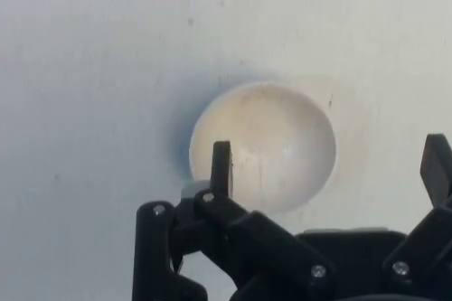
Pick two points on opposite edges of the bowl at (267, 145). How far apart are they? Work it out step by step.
Actual size ≈ 11.7 cm
Edge pixels: (203, 111), (326, 180)
Apparent size = √((326 - 203)² + (180 - 111)²) = 141 px
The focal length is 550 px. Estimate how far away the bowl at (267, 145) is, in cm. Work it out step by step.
Distance from the camera = focal length · actual size / apparent size = 550 · 11.7 / 141 = 45.6 cm
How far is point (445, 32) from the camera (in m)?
0.440
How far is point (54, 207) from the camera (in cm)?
52.4
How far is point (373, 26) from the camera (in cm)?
43.6
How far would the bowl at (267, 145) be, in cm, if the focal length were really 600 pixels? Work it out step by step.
Distance from the camera = focal length · actual size / apparent size = 600 · 11.7 / 141 = 49.8 cm
